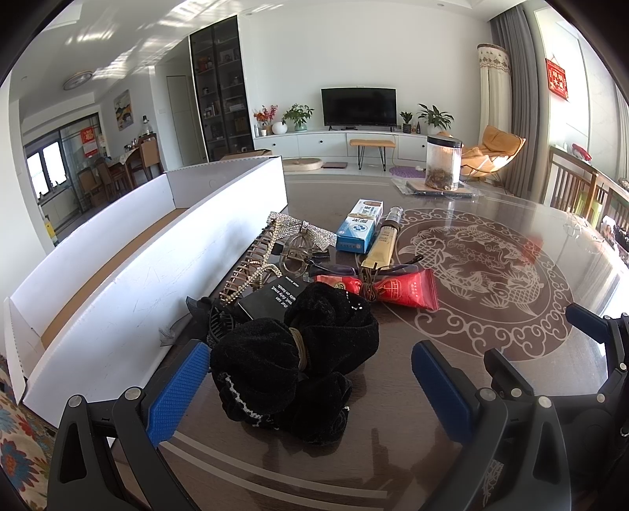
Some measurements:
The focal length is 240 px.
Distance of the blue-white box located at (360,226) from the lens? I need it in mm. approx. 318 mm
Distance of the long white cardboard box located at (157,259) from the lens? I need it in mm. approx. 186 mm
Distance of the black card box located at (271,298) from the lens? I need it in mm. approx. 207 mm
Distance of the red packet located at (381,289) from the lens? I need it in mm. approx. 222 mm
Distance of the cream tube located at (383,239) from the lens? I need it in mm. approx. 308 mm
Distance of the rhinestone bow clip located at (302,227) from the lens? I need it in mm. approx. 274 mm
